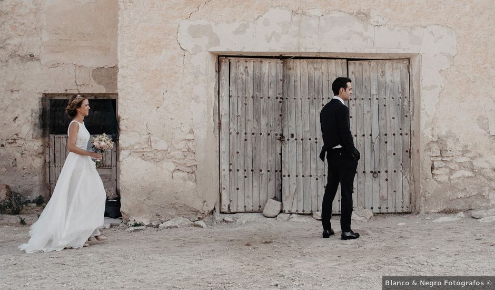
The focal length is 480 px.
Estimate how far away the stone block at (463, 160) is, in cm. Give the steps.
Endpoints: (455, 160), (470, 159)
Physical size ≈ 19.7 cm
Size in the image = √((470 − 455)² + (160 − 159)²) = 15 px
Distance from the camera = focal length × physical size / size in the image = 480 × 19.7 / 15 = 630.4 cm
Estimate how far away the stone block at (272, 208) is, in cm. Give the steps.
Endpoints: (275, 200), (269, 218)
Physical size ≈ 25.0 cm
Size in the image = √((275 − 269)² + (218 − 200)²) = 19 px
Distance from the camera = focal length × physical size / size in the image = 480 × 25.0 / 19 = 631.6 cm
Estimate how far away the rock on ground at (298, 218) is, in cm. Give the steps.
Endpoints: (289, 216), (311, 219)
Physical size ≈ 28.7 cm
Size in the image = √((311 − 289)² + (219 − 216)²) = 22 px
Distance from the camera = focal length × physical size / size in the image = 480 × 28.7 / 22 = 626.2 cm
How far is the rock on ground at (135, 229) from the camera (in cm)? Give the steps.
Endpoints: (126, 229), (146, 227)
Physical size ≈ 24.9 cm
Size in the image = √((146 − 126)² + (229 − 227)²) = 20 px
Distance from the camera = focal length × physical size / size in the image = 480 × 24.9 / 20 = 597.6 cm
